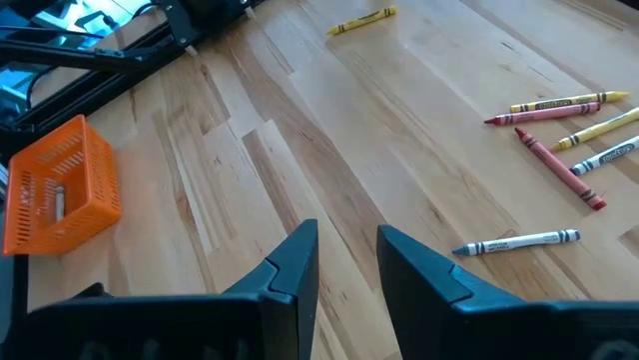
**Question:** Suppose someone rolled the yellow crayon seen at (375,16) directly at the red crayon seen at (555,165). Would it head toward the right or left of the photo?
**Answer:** right

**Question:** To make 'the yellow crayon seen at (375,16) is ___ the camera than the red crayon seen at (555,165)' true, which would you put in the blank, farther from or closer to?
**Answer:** farther from

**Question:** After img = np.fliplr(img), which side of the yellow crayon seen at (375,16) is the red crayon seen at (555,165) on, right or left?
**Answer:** left

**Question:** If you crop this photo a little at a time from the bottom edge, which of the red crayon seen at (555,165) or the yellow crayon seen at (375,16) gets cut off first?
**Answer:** the red crayon

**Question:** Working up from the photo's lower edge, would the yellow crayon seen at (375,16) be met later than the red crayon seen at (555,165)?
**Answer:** yes

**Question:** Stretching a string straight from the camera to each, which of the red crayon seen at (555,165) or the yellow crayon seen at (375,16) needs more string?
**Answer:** the yellow crayon

